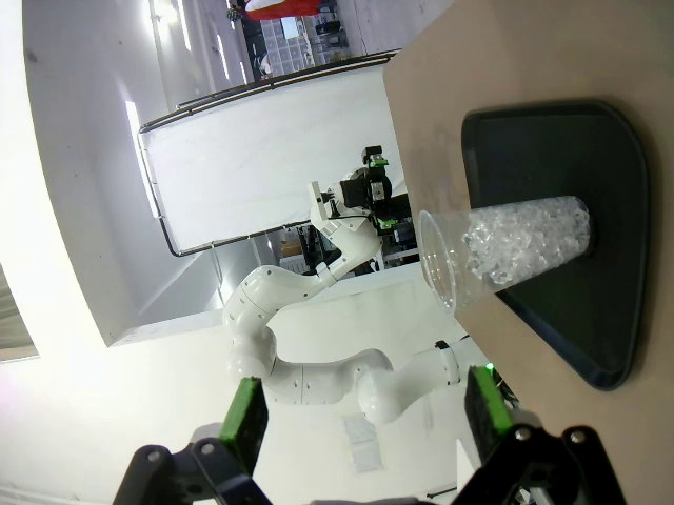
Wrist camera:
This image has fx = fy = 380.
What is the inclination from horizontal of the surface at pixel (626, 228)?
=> About 0°.
